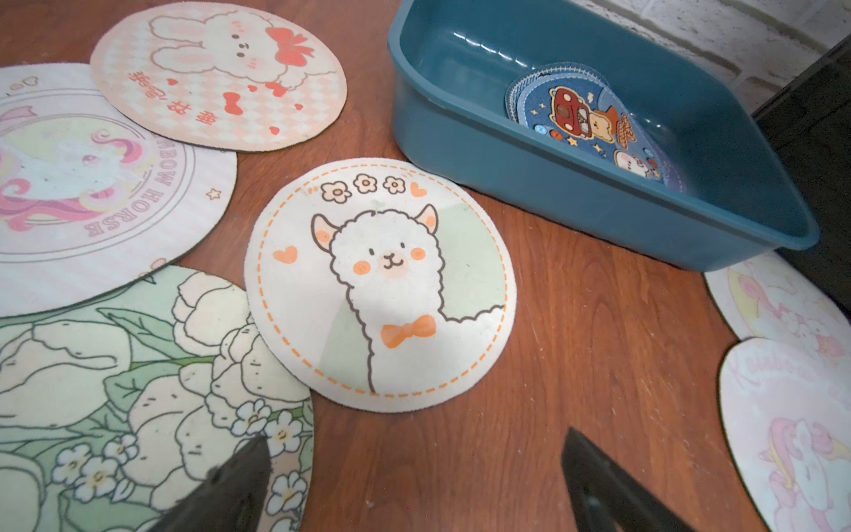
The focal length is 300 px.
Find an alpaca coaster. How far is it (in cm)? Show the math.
Position in the image: (382, 289)
Edges: (254, 229), (505, 342)
Size in pixels = √((505 - 254)² + (342 - 229)²) = 275 px
True size ≈ 17.1 cm
Depth = focal length · true size / size in pixels = 300 · 17.1 / 275 = 18.7 cm
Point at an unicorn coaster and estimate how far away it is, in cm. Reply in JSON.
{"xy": [113, 196], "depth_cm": 17.1}
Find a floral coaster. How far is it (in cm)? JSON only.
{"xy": [143, 379], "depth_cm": 13.8}
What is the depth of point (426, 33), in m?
0.306
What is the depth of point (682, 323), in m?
0.244
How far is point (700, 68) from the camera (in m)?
0.330
